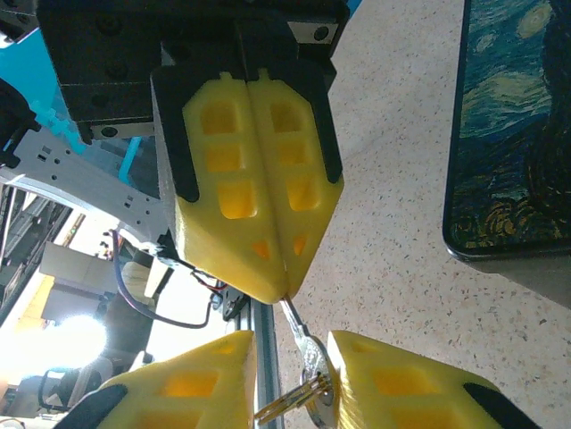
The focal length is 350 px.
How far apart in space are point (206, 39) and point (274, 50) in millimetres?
22

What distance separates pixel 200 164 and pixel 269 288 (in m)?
0.04

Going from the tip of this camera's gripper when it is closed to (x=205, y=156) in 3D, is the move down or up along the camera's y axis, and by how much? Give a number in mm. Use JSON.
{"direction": "up", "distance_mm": 51}

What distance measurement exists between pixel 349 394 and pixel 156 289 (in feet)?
3.83

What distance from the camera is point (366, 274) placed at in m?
0.30

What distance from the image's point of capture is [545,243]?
10.4 cm

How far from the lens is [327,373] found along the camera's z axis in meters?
0.09

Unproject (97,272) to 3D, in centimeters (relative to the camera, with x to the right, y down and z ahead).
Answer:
(-275.8, 78.7, 505.7)

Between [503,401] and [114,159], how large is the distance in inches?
33.23

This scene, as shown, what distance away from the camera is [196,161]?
92 mm

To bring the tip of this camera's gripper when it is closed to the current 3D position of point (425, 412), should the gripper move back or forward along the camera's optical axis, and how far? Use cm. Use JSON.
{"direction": "back", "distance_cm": 3.6}

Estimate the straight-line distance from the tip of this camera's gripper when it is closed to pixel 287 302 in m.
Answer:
0.01

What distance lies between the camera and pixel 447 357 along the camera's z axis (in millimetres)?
209

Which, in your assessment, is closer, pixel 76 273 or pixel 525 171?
pixel 525 171

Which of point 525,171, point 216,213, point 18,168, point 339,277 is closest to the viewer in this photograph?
point 216,213

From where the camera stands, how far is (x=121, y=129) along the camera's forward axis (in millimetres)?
138

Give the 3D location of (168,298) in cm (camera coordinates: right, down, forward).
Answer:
(-34.5, 23.2, 101.3)

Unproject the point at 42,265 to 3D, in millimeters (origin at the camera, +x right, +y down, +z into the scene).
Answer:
(-3406, 665, 4816)

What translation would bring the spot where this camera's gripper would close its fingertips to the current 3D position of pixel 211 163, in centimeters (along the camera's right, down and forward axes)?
(-2.2, -5.0, 0.3)

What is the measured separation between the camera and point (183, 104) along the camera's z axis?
93 mm

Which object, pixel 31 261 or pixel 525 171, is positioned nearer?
pixel 525 171

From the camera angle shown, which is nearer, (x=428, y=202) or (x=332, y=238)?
(x=428, y=202)

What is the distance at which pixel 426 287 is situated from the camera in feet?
0.79

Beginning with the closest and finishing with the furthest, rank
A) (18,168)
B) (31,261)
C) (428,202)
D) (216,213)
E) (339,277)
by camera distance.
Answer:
(216,213), (428,202), (339,277), (18,168), (31,261)

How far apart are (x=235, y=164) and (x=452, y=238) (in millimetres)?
88

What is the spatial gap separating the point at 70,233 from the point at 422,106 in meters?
5.51

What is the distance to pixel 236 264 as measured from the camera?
0.10 metres
